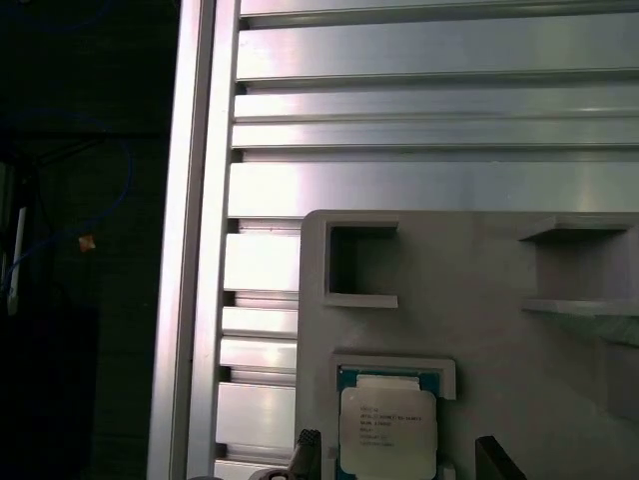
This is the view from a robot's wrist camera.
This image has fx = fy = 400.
Estimate the camera's range to the cpu seen at x=388, y=430.

approx. 174 millimetres

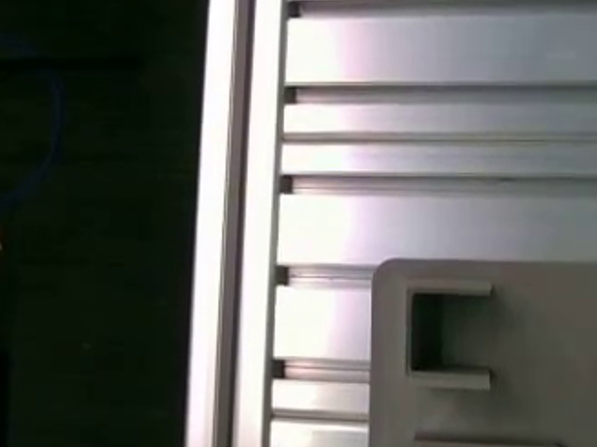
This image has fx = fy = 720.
Estimate the camera's range to the point at x=561, y=135.

approx. 289 millimetres

